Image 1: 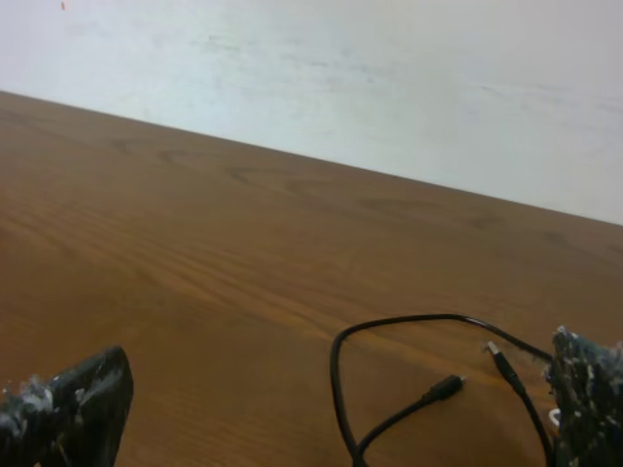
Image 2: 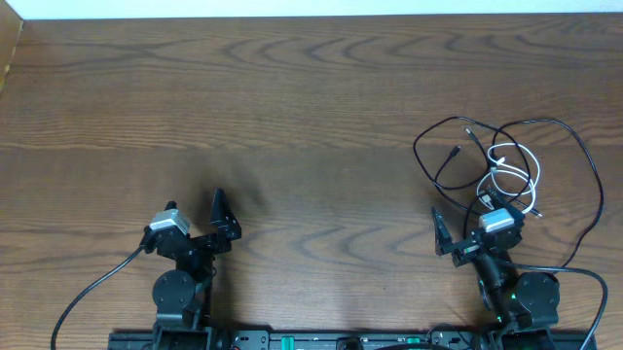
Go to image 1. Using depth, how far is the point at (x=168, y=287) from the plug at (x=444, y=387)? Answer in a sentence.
The direct distance between the point at (x=168, y=287) and the plug at (x=444, y=387) works out to 24.3 centimeters.
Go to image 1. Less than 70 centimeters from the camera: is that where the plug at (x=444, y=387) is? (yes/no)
yes
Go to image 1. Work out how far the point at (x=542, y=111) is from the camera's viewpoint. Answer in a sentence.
The estimated depth of the point at (x=542, y=111) from the camera is 51.1 centimeters.
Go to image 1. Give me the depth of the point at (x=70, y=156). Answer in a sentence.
The depth of the point at (x=70, y=156) is 59.6 centimeters.
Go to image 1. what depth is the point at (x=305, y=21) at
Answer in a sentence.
The point at (x=305, y=21) appears at a camera distance of 56.3 centimeters.
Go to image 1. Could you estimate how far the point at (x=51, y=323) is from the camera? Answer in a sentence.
The estimated depth of the point at (x=51, y=323) from the camera is 33.0 centimeters.
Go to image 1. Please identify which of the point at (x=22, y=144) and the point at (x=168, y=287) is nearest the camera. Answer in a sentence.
Comparing the point at (x=22, y=144) with the point at (x=168, y=287), the nearer to the camera is the point at (x=168, y=287).
